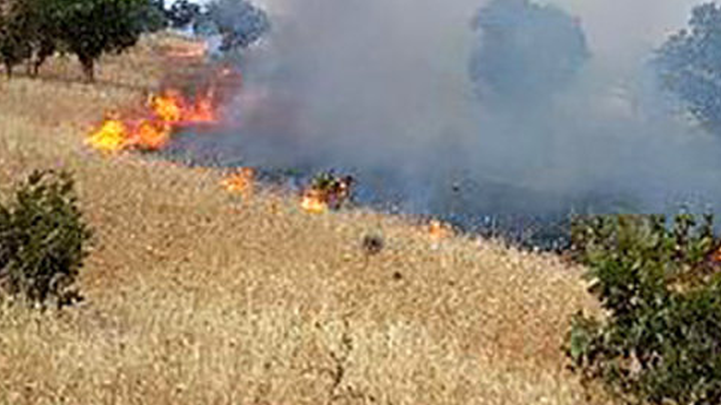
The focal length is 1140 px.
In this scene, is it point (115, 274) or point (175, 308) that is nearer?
point (175, 308)

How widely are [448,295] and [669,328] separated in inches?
184

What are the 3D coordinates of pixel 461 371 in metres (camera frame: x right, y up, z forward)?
(0.94, -1.55, 10.64)

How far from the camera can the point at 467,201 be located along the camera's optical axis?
184ft

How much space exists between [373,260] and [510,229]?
32529 millimetres

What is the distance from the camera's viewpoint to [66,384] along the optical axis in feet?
27.2

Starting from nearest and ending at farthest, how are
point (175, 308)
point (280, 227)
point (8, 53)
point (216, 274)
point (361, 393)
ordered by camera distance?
1. point (361, 393)
2. point (175, 308)
3. point (216, 274)
4. point (280, 227)
5. point (8, 53)

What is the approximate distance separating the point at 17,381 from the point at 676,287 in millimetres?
6131

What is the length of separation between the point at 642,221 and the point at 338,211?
12098 mm

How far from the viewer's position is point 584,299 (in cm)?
1563

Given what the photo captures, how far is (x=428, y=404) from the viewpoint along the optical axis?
932 cm

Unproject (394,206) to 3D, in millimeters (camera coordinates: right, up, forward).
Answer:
(1380, -167, 45207)

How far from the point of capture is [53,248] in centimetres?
1200

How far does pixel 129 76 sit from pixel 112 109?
22541 mm

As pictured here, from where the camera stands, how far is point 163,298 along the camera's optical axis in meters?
13.2

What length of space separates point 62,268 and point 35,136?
15.4m

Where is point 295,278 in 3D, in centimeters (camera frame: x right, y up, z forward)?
(-76, -94, 1480)

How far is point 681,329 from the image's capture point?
10520 mm

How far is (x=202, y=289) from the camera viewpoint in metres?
13.9

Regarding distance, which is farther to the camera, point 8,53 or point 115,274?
point 8,53

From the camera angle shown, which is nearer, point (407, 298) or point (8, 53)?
point (407, 298)

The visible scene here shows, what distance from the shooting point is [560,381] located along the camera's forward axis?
36.7 ft

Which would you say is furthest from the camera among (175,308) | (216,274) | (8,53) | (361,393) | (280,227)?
(8,53)
